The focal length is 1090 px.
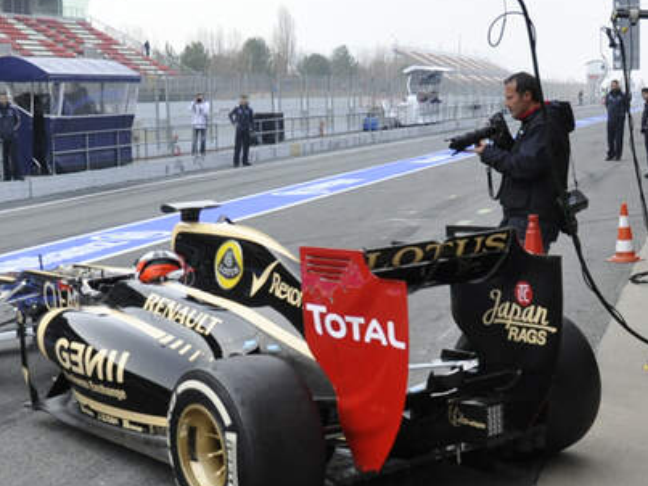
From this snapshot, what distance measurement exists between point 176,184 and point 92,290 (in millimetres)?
19230

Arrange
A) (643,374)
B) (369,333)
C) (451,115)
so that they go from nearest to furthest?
1. (369,333)
2. (643,374)
3. (451,115)

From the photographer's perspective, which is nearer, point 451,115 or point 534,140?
point 534,140

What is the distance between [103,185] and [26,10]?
3074cm

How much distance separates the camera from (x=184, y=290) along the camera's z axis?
581 centimetres

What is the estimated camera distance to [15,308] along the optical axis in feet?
23.8

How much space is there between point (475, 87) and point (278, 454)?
66486mm

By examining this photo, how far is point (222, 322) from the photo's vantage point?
5.31m

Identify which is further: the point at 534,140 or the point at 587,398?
the point at 534,140

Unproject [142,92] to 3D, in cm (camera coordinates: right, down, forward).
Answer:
(-517, -427, 3088)

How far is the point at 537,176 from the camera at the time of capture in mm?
7145

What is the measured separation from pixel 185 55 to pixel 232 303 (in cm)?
6800

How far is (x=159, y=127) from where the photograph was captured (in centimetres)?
3174

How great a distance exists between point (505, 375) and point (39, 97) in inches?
886

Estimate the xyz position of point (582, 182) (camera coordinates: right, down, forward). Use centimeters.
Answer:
(519, -121, 2204)

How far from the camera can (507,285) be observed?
480cm

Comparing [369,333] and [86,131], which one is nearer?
[369,333]

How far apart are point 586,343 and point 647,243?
8.67 m

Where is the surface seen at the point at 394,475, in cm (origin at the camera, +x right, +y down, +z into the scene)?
(33, 108, 503)

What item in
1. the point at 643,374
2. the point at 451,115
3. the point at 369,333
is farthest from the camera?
the point at 451,115

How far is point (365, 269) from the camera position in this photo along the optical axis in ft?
14.3

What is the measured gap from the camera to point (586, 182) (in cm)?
2205

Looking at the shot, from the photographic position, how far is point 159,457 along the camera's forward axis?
4996 millimetres
